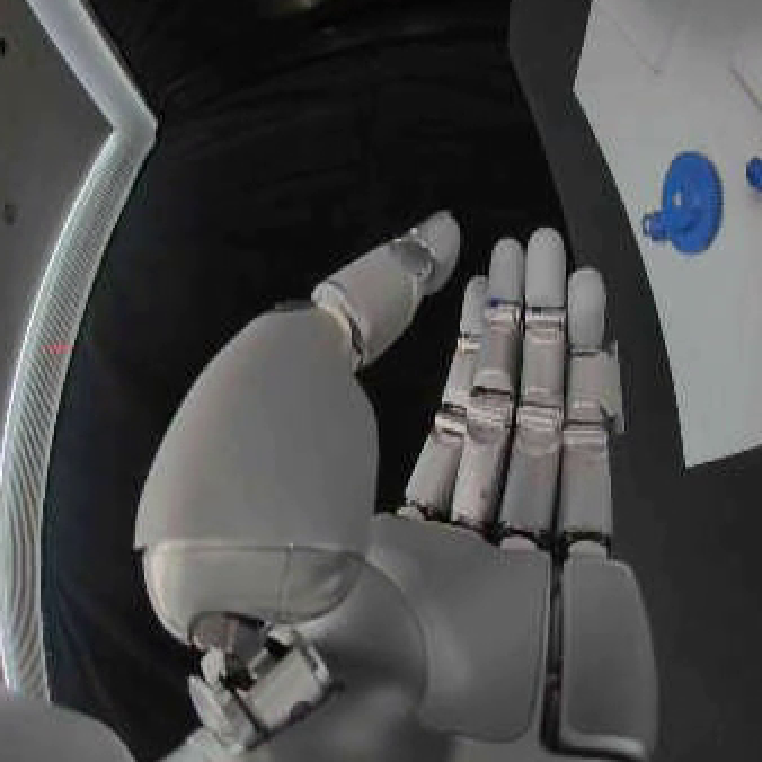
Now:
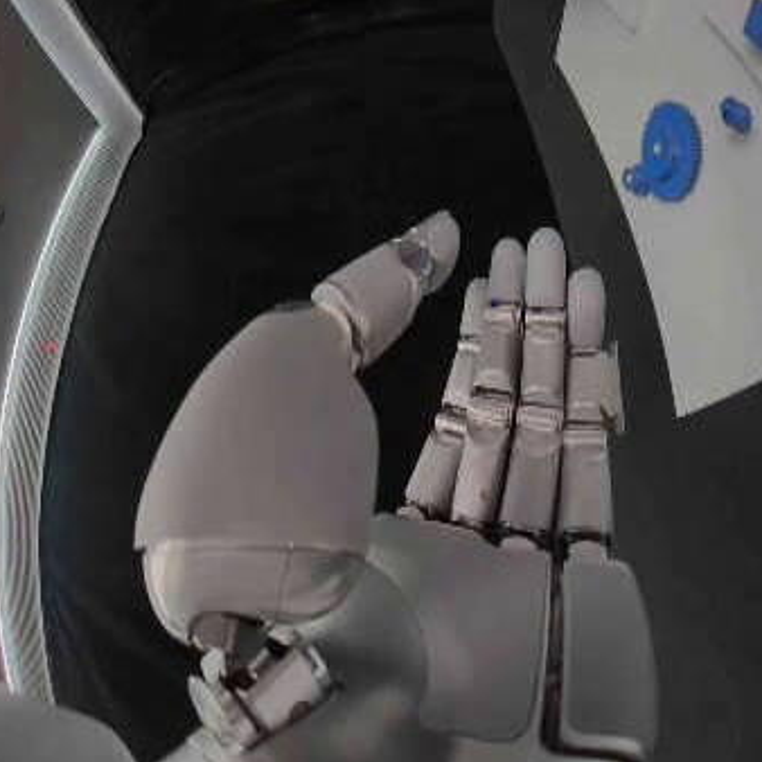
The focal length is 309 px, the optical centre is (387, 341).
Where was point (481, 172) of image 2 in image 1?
[494, 197]
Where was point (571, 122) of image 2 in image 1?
[588, 157]
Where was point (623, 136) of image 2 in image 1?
[643, 180]
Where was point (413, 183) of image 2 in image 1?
[426, 206]
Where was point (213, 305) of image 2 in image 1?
[221, 318]
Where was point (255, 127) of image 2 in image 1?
[269, 140]
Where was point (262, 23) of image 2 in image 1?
[278, 35]
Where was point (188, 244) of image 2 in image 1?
[198, 255]
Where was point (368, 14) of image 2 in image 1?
[384, 30]
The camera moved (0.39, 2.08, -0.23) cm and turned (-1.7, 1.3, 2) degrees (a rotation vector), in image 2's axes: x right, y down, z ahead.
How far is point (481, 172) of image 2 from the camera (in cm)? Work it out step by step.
Match in image 1: (494, 197)
Lens distortion: too large to triangulate
Depth by eye: about 68.3 cm
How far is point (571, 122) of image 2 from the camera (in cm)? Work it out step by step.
Match in image 1: (588, 157)
Lens distortion: too large to triangulate
Depth by eye: about 32.2 cm
